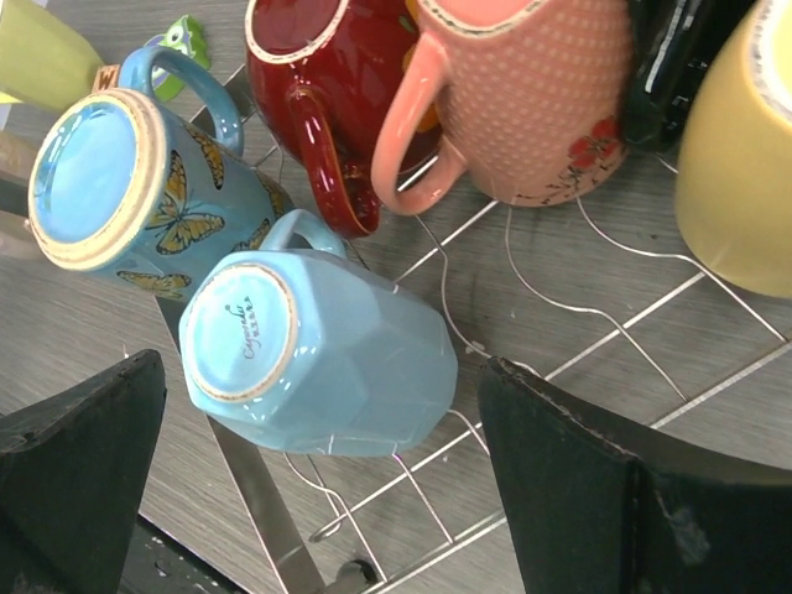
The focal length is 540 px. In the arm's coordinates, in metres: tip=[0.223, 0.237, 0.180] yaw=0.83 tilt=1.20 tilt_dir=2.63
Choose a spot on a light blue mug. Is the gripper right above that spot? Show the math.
Light blue mug: pixel (319, 358)
Going straight down, the gripper lands at: (382, 383)
Error right in the picture ≈ -0.008 m
Error up in the picture ≈ 0.006 m
Picture right, in the arm's axes = (cos(yaw), sin(yaw)) = (cos(0.83), sin(0.83)) = (0.675, 0.738)
Picture up, in the arm's axes = (-sin(yaw), cos(yaw)) = (-0.738, 0.675)
Move = error right × picture right + error up × picture up = -0.008 × (0.675, 0.738) + 0.006 × (-0.738, 0.675) = (-0.010, -0.002) m
Target = tip + move = (0.223, 0.237) + (-0.010, -0.002) = (0.213, 0.235) m
Distance to move = √((-0.010)² + (-0.002)²) = 0.010 m
Lined up (within 0.02 m)? 0.010 < 0.02, so yes
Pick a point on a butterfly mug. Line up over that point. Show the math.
Butterfly mug: pixel (152, 201)
Going straight down, the gripper lands at: (382, 383)
Error right in the picture ≈ -0.082 m
Error up in the picture ≈ 0.074 m
Picture right, in the arm's axes = (cos(yaw), sin(yaw)) = (cos(0.83), sin(0.83)) = (0.675, 0.738)
Picture up, in the arm's axes = (-sin(yaw), cos(yaw)) = (-0.738, 0.675)
Move = error right × picture right + error up × picture up = -0.082 × (0.675, 0.738) + 0.074 × (-0.738, 0.675) = (-0.110, -0.011) m
Target = tip + move = (0.223, 0.237) + (-0.110, -0.011) = (0.113, 0.226) m
Distance to move = √((-0.110)² + (-0.011)²) = 0.111 m
Lined up before moving (within 0.02 m)? 0.111 ≥ 0.02, so no
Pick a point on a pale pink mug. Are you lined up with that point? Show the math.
Pale pink mug: pixel (520, 64)
Going straight down, the gripper lands at: (382, 383)
Error right in the picture ≈ 0.058 m
Error up in the picture ≈ 0.095 m
Picture right, in the arm's axes = (cos(yaw), sin(yaw)) = (cos(0.83), sin(0.83)) = (0.675, 0.738)
Picture up, in the arm's axes = (-sin(yaw), cos(yaw)) = (-0.738, 0.675)
Move = error right × picture right + error up × picture up = 0.058 × (0.675, 0.738) + 0.095 × (-0.738, 0.675) = (-0.031, 0.107) m
Target = tip + move = (0.223, 0.237) + (-0.031, 0.107) = (0.192, 0.344) m
Distance to move = √((-0.031)² + 0.107²) = 0.111 m
Lined up (within 0.02 m)? 0.111 ≥ 0.02, so no
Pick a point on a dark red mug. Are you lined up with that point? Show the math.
Dark red mug: pixel (327, 46)
Going straight down, the gripper lands at: (382, 383)
Error right in the picture ≈ -0.018 m
Error up in the picture ≈ 0.141 m
Picture right, in the arm's axes = (cos(yaw), sin(yaw)) = (cos(0.83), sin(0.83)) = (0.675, 0.738)
Picture up, in the arm's axes = (-sin(yaw), cos(yaw)) = (-0.738, 0.675)
Move = error right × picture right + error up × picture up = -0.018 × (0.675, 0.738) + 0.141 × (-0.738, 0.675) = (-0.116, 0.082) m
Target = tip + move = (0.223, 0.237) + (-0.116, 0.082) = (0.107, 0.319) m
Distance to move = √((-0.116)² + 0.082²) = 0.142 m
Lined up (within 0.02 m)? 0.142 ≥ 0.02, so no
